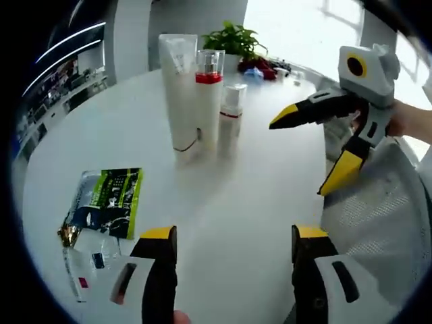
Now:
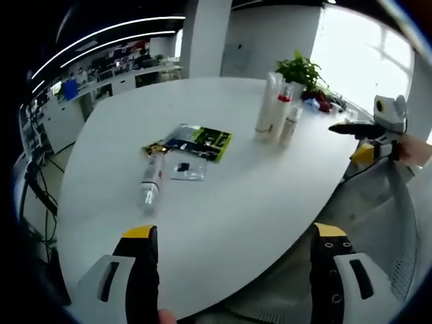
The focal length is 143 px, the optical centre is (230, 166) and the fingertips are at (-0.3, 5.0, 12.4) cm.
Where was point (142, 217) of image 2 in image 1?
out of view
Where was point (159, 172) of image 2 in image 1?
[80, 280]
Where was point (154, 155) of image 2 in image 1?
[66, 250]
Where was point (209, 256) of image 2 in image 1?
out of view
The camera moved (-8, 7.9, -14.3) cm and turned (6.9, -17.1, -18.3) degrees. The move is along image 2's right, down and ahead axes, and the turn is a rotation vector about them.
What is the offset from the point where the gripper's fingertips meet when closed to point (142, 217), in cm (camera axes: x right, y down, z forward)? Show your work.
In image 1: out of view, so can't triangulate
Estimated depth ≈ 18.6 cm
Right of the camera ≈ -14.1 cm
Down from the camera ≈ 8.2 cm
From the fingertips = (right, down, depth) - fingertips = (-14.1, 8.2, 18.6) - (-0.3, 5.0, 12.4) = (-13.8, 3.2, 6.2) cm
Would the fingertips close on that exact spot? no
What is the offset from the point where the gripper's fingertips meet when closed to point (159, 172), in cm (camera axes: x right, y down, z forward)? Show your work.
In image 1: (80, 280)
Lens distortion: too large to triangulate
Estimated depth ≈ 23.3 cm
Right of the camera ≈ -12.6 cm
Down from the camera ≈ 1.1 cm
From the fingertips = (right, down, depth) - fingertips = (-12.6, 1.1, 23.3) - (-0.3, 5.0, 12.4) = (-12.3, -3.9, 10.9) cm
Would the fingertips close on that exact spot? no
